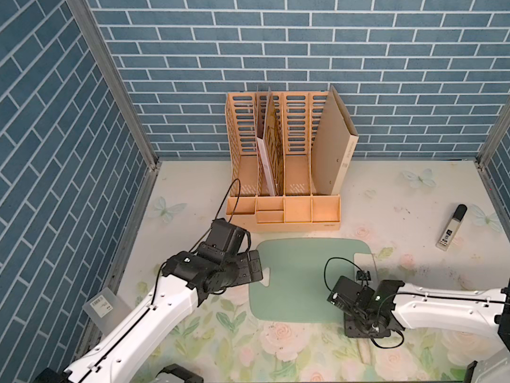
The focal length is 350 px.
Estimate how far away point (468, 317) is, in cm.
49.9
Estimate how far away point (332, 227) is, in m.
1.034
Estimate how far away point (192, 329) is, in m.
0.860
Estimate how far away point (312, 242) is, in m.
1.027
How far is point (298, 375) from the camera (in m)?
0.797
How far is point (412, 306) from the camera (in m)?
0.573
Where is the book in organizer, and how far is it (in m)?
(269, 147), 0.911 m
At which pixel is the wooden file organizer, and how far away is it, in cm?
(270, 154), 92.4 cm
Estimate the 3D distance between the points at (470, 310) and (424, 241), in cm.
53.5
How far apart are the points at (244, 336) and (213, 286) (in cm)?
33.8
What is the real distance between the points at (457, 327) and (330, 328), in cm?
39.6
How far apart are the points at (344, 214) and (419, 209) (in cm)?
24.5
